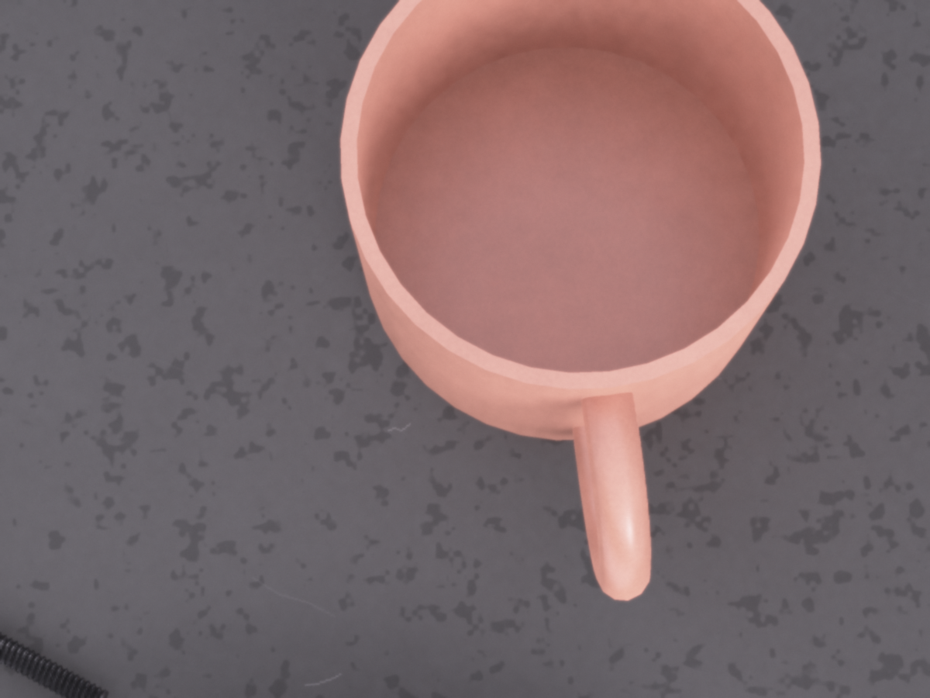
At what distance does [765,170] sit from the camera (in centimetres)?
48.6

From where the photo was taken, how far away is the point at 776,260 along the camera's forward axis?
0.43 meters

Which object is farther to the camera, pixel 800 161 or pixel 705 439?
pixel 705 439

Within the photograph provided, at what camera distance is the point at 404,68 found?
0.47 m

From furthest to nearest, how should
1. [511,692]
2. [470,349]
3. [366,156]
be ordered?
[511,692]
[366,156]
[470,349]

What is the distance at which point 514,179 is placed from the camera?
508 millimetres

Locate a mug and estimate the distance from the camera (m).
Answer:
(579, 215), 0.507 m

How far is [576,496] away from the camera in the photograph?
0.50 m

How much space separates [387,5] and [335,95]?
0.02 meters

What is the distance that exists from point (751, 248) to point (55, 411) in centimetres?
15.3

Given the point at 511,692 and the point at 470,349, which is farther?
the point at 511,692

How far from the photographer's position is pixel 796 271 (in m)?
0.51

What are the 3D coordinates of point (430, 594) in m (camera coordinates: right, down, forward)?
(-0.007, 0.052, 0.498)

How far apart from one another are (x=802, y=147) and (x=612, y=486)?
7.2 cm

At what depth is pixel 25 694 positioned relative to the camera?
0.50 m

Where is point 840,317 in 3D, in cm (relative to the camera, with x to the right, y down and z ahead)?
(8.1, -0.7, 50.7)

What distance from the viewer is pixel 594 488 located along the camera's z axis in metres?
0.44

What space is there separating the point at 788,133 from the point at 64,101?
0.536 feet
